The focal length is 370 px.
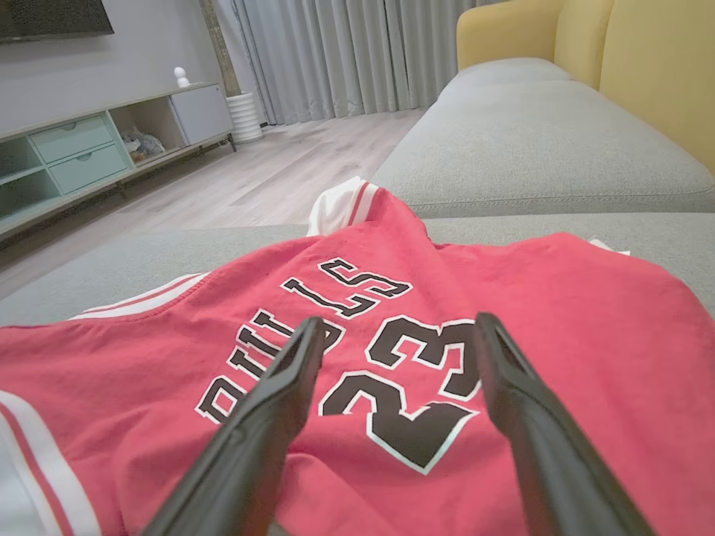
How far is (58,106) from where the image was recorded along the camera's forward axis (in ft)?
7.155

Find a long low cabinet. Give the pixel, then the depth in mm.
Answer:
[65,147], 1919 mm

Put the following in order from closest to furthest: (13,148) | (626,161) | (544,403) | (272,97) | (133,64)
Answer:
1. (544,403)
2. (626,161)
3. (13,148)
4. (133,64)
5. (272,97)

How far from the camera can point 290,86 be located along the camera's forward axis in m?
3.704

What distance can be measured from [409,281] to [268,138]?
3375 mm

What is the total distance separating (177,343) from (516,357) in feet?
0.736

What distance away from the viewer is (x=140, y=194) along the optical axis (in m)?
2.393

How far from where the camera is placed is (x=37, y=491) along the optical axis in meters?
0.168

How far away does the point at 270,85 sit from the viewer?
3.749m

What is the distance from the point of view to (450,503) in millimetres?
137

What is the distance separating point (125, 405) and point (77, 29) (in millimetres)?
2786

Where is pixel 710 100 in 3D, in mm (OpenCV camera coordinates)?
(566, -273, 540)

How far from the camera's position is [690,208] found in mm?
450

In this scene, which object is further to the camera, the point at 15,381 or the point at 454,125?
the point at 454,125

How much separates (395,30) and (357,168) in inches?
75.40

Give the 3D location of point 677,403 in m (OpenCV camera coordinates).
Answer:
(0.135, 0.057, 0.136)

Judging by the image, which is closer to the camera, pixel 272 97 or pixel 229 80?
pixel 229 80

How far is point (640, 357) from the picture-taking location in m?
0.156
